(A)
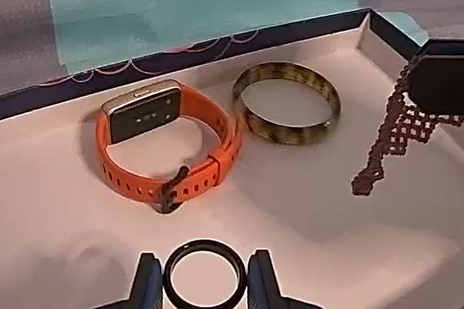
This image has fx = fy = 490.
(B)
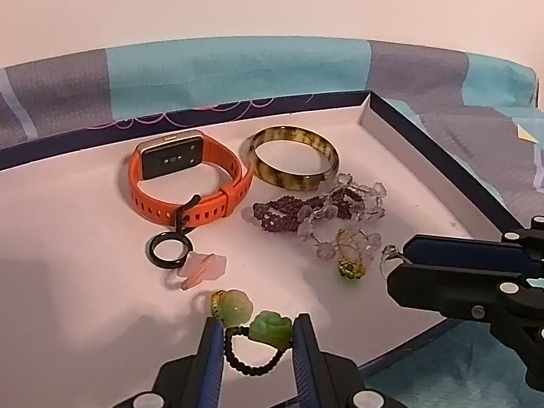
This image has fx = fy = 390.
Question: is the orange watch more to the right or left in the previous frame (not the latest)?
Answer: left

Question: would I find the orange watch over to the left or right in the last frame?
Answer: left

